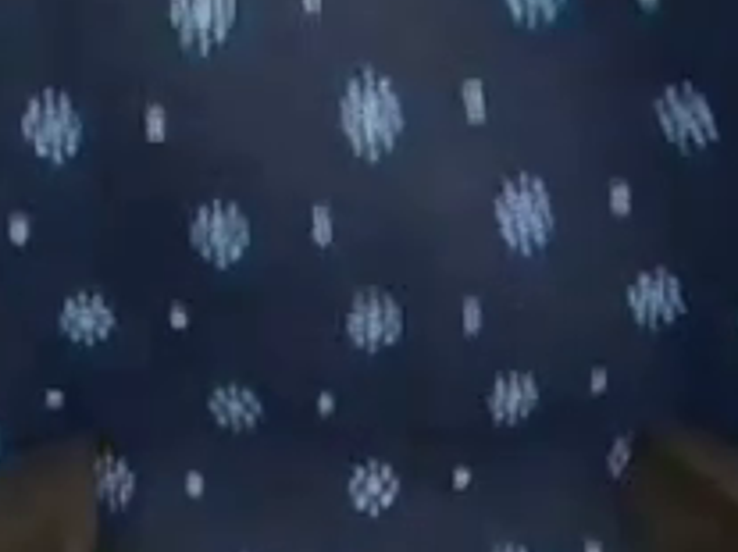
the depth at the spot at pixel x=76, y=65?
3.6 inches.

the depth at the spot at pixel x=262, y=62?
3.7 inches.

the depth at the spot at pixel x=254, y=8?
3.6 inches.

